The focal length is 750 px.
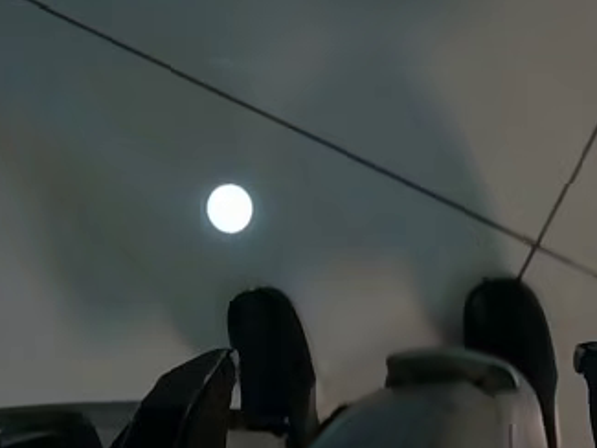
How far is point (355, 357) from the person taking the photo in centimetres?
63.4

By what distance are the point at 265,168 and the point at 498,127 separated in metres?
0.200

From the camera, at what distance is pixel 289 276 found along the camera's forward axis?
64.9cm

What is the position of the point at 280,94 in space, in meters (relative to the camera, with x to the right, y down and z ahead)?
(-0.015, -0.110, 0.642)

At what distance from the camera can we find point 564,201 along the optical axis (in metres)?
0.570

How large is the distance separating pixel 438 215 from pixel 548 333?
0.128 m

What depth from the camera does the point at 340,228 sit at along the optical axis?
2.070 ft

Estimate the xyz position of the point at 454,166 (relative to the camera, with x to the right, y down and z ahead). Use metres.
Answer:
(0.126, -0.047, 0.596)

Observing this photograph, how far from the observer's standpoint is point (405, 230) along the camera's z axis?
0.614 meters

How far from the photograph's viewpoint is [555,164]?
57.0 centimetres

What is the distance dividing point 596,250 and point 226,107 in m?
0.331

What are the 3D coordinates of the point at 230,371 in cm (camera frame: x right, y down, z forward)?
(-1.0, 2.2, 11.0)

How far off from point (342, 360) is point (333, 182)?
153 millimetres

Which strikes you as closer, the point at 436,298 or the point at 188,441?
the point at 188,441

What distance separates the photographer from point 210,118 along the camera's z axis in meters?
0.665

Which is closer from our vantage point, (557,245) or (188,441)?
(188,441)

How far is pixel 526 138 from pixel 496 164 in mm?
30

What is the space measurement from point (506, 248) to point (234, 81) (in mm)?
272

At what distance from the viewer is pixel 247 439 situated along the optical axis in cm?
56.4

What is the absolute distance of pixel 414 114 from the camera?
0.605 m
